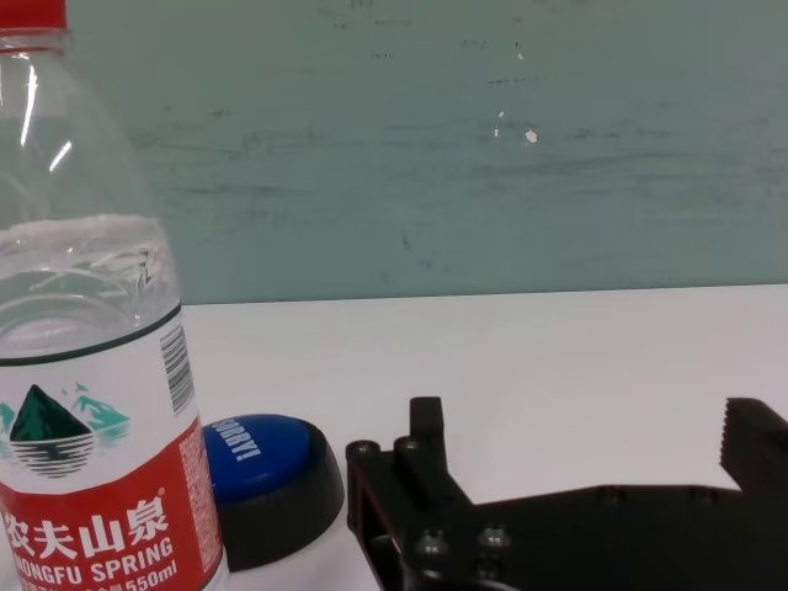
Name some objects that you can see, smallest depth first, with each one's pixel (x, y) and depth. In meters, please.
clear plastic water bottle: [105, 483]; 0.212 m
blue push button: [250, 456]; 0.315 m

